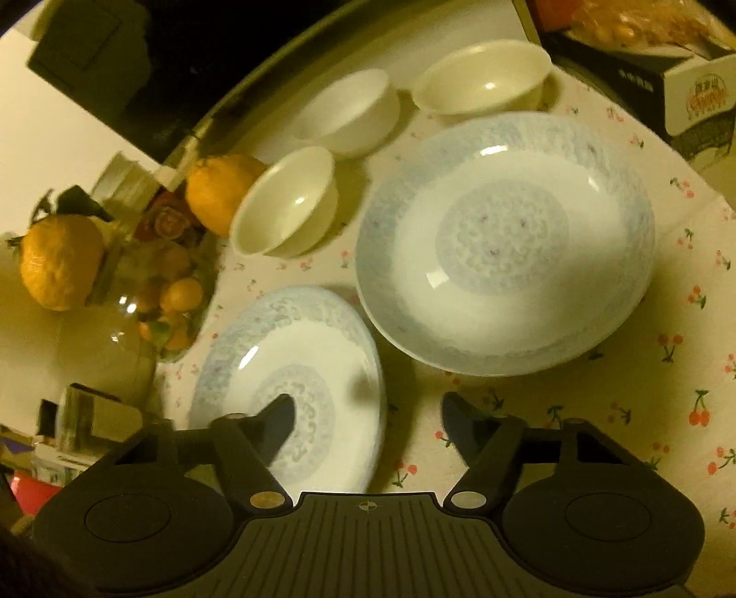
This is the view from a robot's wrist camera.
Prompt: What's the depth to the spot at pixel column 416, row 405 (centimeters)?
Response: 17.7 centimeters

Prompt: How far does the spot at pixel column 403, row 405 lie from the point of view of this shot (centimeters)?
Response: 18.1 centimeters

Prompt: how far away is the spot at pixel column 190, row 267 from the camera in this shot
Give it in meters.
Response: 0.330 meters

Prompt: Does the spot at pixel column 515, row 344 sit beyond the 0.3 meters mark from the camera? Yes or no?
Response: no

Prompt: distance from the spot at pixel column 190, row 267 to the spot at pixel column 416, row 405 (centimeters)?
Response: 28.3 centimeters

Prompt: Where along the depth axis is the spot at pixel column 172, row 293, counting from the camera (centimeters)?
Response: 31.1 centimeters

